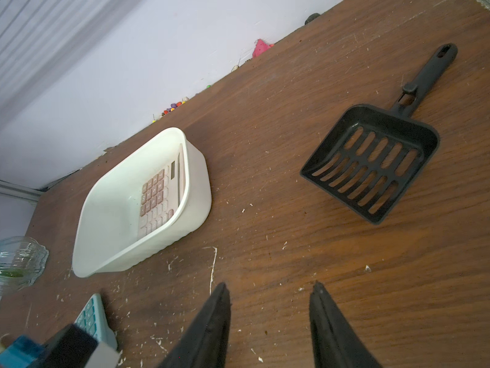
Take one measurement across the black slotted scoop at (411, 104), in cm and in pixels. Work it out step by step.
Actual size ~ 21.8 cm
Edge pixels: (338, 199), (456, 47)
Size in pixels = sqrt((456 - 338)**2 + (199 - 47)**2) = 192 px
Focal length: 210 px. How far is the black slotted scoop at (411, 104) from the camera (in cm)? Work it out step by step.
Distance from the camera = focal length * actual size / size in pixels = 210 * 21.8 / 192 = 23.8 cm
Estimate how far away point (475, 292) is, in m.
0.170
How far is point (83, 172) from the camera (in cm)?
58.3
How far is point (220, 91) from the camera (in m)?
0.432
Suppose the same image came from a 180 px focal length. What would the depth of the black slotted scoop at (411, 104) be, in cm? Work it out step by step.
Distance from the camera = focal length * actual size / size in pixels = 180 * 21.8 / 192 = 20.4 cm
